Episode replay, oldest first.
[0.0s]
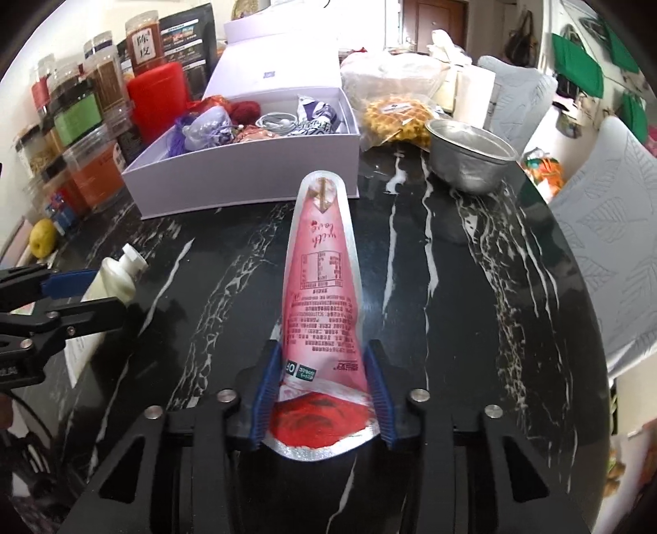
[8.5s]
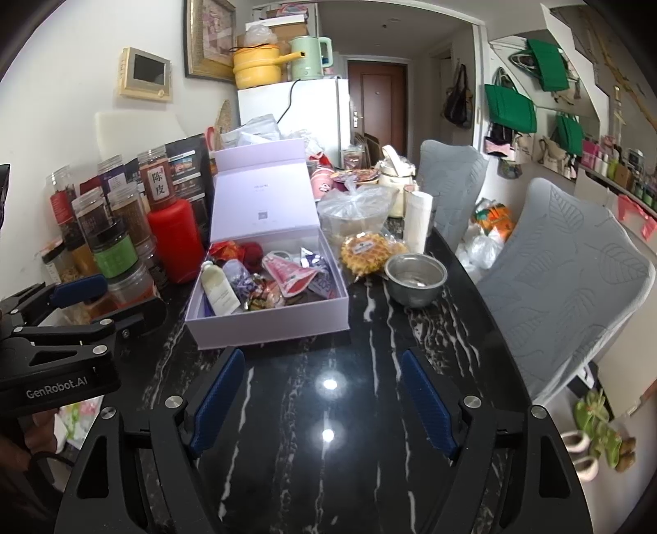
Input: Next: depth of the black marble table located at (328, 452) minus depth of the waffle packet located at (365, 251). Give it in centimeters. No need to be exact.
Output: -22
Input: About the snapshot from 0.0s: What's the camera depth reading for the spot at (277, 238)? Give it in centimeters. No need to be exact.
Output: 18
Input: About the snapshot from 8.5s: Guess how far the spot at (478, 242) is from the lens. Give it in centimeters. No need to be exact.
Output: 156
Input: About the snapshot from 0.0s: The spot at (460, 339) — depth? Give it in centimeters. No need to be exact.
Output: 13
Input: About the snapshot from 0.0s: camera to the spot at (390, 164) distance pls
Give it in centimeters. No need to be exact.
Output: 24
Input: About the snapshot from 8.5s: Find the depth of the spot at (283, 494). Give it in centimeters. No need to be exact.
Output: 18
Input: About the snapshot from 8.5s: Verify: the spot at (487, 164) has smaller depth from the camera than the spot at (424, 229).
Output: no
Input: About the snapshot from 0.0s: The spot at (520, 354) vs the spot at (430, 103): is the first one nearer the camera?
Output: yes
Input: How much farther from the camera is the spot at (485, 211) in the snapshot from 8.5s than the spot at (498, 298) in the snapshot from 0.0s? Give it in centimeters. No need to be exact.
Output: 156
